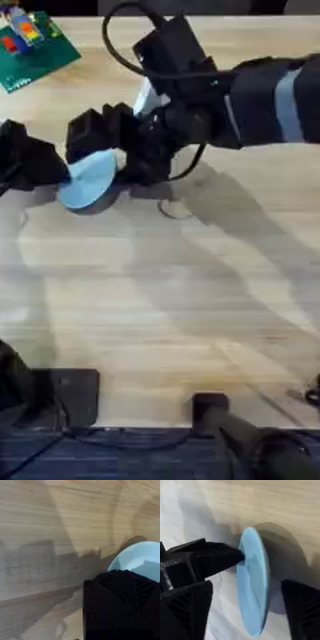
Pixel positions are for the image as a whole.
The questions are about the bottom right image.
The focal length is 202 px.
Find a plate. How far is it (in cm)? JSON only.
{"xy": [254, 589], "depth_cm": 22.7}
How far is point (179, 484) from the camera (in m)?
0.327
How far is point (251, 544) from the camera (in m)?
0.208
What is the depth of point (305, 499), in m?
0.166
